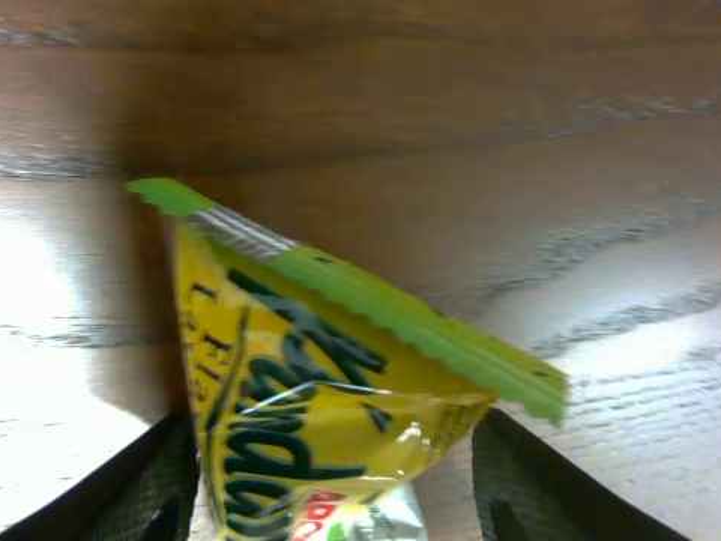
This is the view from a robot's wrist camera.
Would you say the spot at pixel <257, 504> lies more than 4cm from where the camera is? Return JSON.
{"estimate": true}
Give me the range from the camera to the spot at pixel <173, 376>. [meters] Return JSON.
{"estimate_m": 0.089}
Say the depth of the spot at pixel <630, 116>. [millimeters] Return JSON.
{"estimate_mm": 94}
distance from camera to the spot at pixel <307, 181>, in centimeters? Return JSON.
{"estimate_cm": 8.1}
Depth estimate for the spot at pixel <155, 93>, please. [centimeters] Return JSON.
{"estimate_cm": 6.8}
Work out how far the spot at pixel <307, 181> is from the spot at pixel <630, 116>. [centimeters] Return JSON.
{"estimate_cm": 6.2}
